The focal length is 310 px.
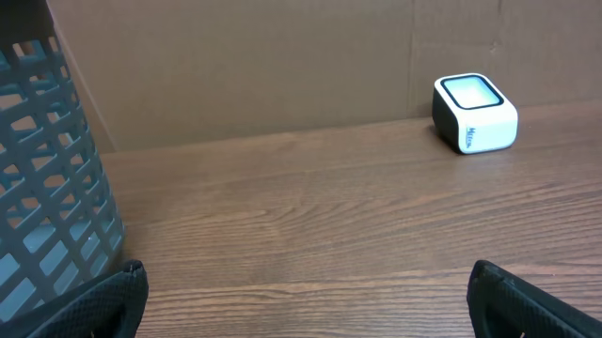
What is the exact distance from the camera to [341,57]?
1.839ft

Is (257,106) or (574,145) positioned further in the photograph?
(257,106)

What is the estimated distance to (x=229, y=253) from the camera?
34.8cm

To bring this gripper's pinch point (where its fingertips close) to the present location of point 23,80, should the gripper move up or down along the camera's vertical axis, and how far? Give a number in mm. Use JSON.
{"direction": "up", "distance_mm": 99}

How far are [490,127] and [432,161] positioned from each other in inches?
3.71

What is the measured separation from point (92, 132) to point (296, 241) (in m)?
0.57

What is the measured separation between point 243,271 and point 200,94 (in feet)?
1.35

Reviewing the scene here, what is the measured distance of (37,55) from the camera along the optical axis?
0.23m

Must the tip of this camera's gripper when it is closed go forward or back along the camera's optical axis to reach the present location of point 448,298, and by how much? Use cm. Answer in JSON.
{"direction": "forward", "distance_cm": 16.8}

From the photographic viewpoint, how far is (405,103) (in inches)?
23.50

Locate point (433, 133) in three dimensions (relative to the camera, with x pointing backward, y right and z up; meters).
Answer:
(-0.538, 0.230, 0.065)

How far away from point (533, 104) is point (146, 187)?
0.73 metres

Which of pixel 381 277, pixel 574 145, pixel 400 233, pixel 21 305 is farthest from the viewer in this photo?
pixel 574 145

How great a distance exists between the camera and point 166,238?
1.270 feet

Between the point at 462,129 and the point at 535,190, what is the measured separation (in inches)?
4.86

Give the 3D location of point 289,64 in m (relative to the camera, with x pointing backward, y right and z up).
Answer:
(-0.571, -0.026, 0.199)

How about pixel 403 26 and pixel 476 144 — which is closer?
pixel 476 144

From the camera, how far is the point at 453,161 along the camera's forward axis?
45.2cm

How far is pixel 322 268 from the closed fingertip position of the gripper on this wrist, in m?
0.23

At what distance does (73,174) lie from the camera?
0.860 feet

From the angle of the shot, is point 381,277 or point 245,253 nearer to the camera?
point 381,277

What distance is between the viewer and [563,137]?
0.47 meters

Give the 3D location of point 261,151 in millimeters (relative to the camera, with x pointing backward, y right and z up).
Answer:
(-569, -76, 35)

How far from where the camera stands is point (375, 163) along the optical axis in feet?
1.56

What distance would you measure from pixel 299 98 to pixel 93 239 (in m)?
0.42

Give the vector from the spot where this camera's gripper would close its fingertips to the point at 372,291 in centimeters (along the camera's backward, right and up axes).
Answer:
(-18.4, 6.5, -7.8)

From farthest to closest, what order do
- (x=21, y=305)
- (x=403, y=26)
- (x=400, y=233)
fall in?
(x=403, y=26) → (x=400, y=233) → (x=21, y=305)
